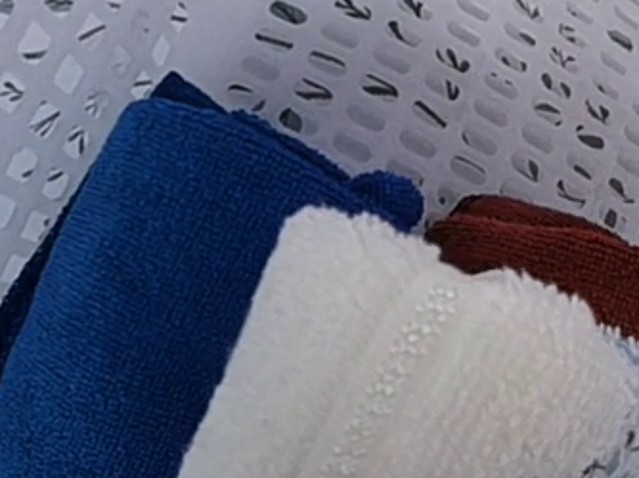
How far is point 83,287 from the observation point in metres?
0.115

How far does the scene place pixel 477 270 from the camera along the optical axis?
0.132 meters

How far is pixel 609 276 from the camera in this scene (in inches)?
5.01

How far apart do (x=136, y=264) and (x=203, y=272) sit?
0.012 meters

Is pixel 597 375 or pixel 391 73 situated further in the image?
pixel 391 73

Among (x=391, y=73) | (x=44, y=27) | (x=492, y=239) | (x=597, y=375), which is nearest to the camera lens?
(x=597, y=375)

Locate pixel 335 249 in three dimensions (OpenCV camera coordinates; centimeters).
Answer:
(0.2, 0.1, 7.9)

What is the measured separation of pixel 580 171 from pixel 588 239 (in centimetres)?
5.8

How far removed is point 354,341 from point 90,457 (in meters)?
0.064

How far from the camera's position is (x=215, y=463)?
0.075 metres

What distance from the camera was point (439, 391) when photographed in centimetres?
7.1

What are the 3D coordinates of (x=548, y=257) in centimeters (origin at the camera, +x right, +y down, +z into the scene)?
(4.8, 0.3, 13.0)

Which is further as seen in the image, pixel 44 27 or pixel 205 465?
pixel 44 27

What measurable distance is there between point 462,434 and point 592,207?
5.26 inches

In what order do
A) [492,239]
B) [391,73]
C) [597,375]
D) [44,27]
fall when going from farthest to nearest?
[391,73]
[492,239]
[44,27]
[597,375]

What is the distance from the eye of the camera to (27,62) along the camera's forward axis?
0.109 metres

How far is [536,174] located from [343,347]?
4.94 inches

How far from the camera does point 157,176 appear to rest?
4.60 inches

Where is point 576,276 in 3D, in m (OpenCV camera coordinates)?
(0.053, 0.007, 0.128)

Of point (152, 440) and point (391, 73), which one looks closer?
point (152, 440)

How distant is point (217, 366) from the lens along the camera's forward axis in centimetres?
11.2

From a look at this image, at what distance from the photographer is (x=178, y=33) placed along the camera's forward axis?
0.159 m

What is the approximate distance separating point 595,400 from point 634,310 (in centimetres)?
6.6
